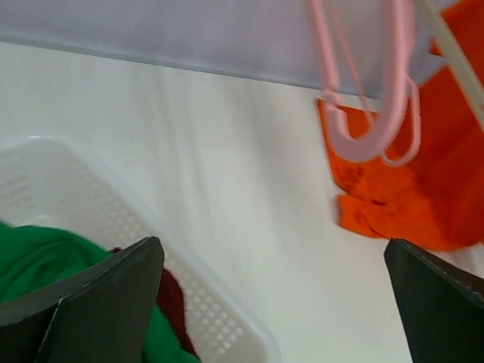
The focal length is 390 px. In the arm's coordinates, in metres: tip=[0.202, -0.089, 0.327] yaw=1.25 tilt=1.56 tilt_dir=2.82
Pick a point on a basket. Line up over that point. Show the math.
Basket: at (30, 179)
Spot straight below the gripper: (190, 358)
Error right in the image: about -0.177 m
Error up in the image: about 0.194 m
Image right, in the arm's axes = (cos(yaw), sin(yaw)) = (cos(1.25), sin(1.25)) = (0.315, 0.949)
Image up, in the arm's axes = (-sin(yaw), cos(yaw)) = (-0.949, 0.315)
Move = error right * image right + error up * image up = -0.177 * (0.315, 0.949) + 0.194 * (-0.949, 0.315) = (-0.240, -0.107) m
Goal = tip + move = (0.202, -0.089) + (-0.240, -0.107) = (-0.038, -0.196) m
Distance to move = sqrt((-0.240)^2 + (-0.107)^2) = 0.263 m
Lined up already (within 0.02 m)? 0.263 >= 0.02, so no
